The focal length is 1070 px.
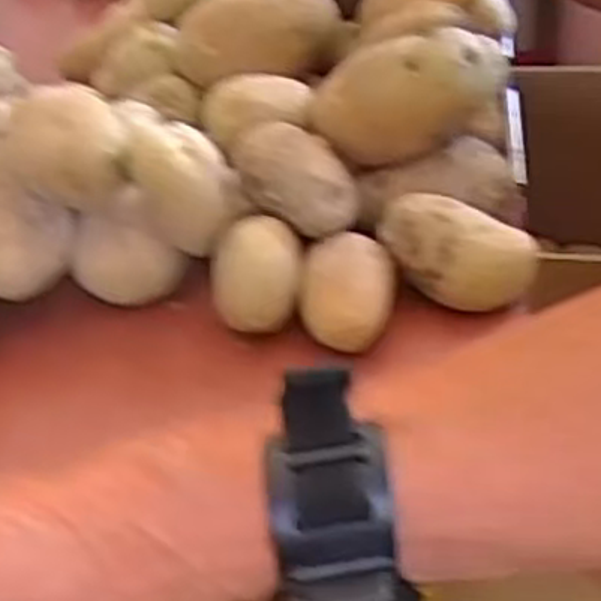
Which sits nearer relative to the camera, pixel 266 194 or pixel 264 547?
pixel 264 547

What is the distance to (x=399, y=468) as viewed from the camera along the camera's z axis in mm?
316

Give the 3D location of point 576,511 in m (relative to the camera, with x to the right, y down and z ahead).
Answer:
(0.081, 0.062, 0.310)

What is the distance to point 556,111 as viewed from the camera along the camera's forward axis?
1022 millimetres

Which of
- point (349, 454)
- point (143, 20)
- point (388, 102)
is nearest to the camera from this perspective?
point (349, 454)

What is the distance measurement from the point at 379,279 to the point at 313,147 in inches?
3.19

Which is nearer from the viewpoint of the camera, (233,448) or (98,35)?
(233,448)

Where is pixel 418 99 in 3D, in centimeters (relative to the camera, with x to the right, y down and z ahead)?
(6.3, -10.6, 55.9)

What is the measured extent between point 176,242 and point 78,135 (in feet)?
0.24

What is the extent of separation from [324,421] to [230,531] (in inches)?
1.60

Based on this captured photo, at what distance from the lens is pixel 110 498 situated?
315mm

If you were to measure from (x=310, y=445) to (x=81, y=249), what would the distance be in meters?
0.32

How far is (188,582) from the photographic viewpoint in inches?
12.61

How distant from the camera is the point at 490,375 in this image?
32.2 cm

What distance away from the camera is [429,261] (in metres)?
0.55

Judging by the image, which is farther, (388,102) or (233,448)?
(388,102)

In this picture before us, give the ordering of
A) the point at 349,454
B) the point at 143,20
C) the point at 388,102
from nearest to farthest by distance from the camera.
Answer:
the point at 349,454 < the point at 388,102 < the point at 143,20

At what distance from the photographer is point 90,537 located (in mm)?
312

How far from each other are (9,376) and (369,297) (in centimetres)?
20.1

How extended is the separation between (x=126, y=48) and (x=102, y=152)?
0.17 meters

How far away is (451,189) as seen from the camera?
22.42 inches

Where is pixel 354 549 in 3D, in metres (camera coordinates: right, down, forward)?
(0.016, 0.072, 0.316)

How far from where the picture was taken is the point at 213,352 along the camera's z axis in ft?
1.88
